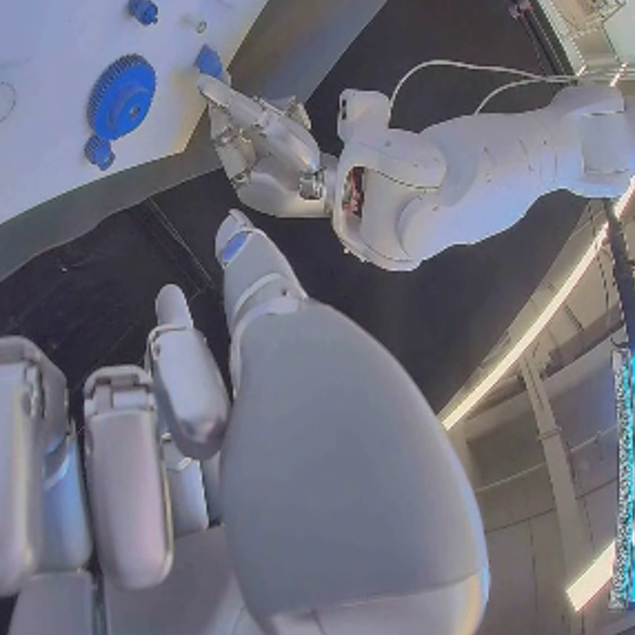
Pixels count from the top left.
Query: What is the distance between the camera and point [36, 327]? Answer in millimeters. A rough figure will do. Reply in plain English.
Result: Close to 480 millimeters.
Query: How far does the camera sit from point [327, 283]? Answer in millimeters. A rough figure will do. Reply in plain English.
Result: 1059 millimeters from the camera.
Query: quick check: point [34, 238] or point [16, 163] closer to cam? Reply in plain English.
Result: Point [16, 163] is in front.
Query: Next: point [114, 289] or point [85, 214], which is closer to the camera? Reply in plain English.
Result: It looks like point [85, 214] is nearer.
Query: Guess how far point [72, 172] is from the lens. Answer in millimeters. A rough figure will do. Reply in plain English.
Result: It's 183 millimeters away.
